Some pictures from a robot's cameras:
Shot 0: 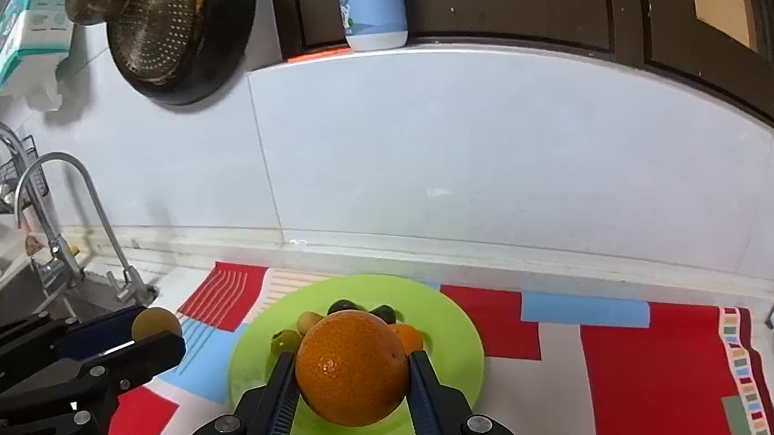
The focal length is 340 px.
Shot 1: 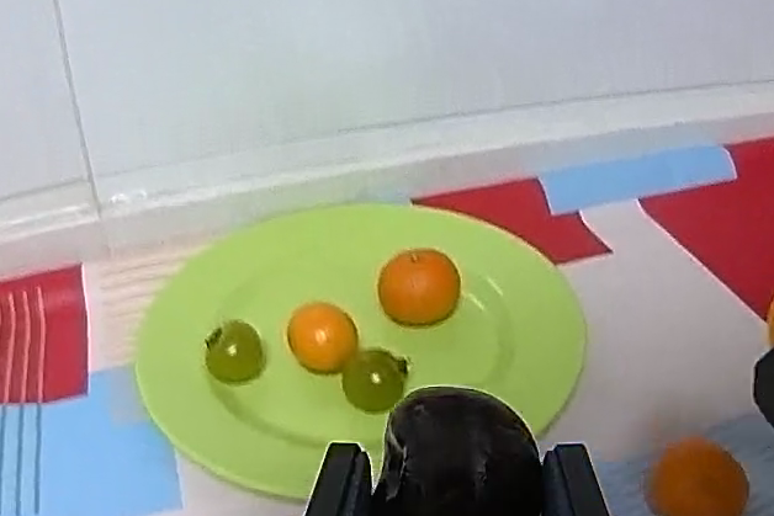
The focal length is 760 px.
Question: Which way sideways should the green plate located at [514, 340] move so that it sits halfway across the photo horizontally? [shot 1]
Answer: Left

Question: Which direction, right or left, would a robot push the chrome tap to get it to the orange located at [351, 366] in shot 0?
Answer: Right

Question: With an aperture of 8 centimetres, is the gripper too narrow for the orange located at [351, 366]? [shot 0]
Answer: No

